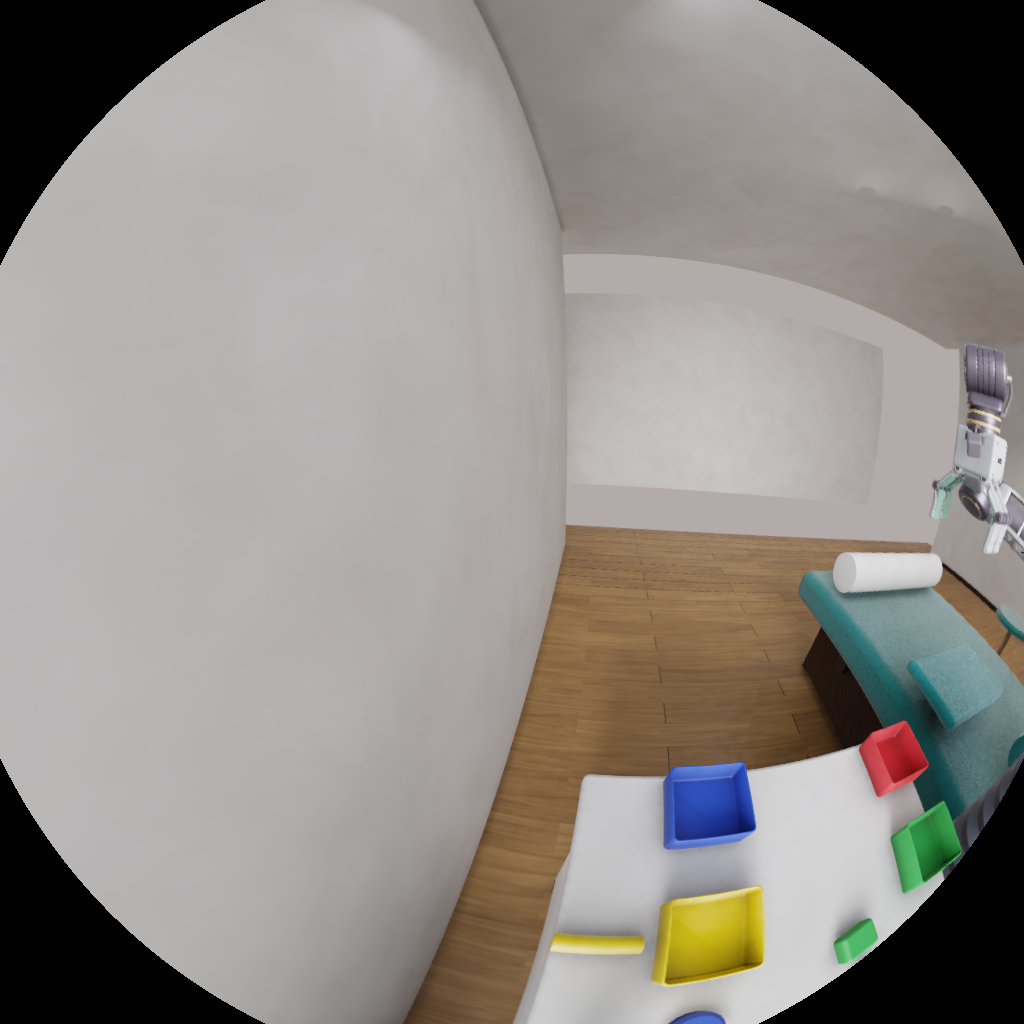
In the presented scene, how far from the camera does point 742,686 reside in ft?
4.711

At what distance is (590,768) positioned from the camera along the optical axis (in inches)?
45.64

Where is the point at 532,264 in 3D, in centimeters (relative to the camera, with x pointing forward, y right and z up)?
(117.4, 8.6, 103.7)

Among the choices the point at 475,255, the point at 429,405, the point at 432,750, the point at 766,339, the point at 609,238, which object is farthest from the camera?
the point at 766,339

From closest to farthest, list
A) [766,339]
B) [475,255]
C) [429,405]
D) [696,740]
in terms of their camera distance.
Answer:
[429,405]
[475,255]
[696,740]
[766,339]

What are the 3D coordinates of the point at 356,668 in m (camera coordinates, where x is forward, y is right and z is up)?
(0.344, -0.182, -0.183)

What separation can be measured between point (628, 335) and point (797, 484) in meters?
3.781

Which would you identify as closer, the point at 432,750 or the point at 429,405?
the point at 429,405

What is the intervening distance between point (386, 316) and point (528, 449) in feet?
3.074

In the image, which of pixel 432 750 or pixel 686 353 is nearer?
pixel 432 750

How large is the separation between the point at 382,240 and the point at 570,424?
4985mm

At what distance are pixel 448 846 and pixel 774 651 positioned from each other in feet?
6.972

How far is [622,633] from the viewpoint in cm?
202.3

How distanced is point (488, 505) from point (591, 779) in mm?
623

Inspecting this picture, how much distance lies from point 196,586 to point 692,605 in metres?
2.652

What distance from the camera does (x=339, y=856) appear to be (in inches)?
9.35

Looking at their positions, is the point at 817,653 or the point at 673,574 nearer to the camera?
the point at 817,653

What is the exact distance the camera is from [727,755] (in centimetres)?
106.9

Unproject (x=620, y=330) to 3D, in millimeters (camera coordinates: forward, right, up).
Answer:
(4395, 1601, 2679)

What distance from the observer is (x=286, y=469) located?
9.74 inches

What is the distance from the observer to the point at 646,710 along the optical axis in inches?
56.22

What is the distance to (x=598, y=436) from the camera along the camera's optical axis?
503.6 centimetres

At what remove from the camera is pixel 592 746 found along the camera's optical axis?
1.271m
